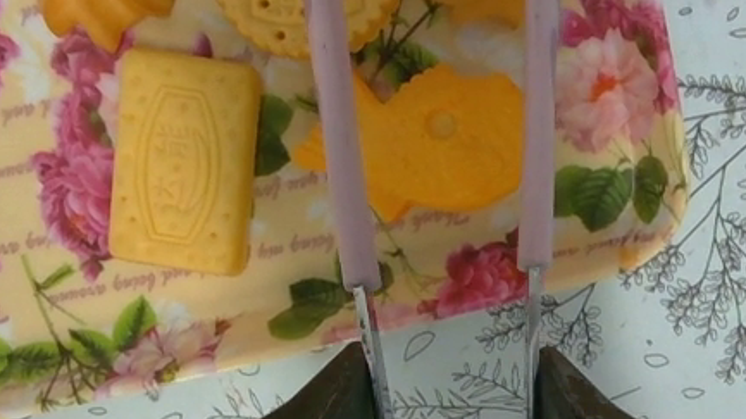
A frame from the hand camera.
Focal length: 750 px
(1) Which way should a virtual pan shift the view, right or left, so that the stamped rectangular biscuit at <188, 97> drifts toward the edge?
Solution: Right.
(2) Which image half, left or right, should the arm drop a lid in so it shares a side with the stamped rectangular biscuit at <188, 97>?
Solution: Left.
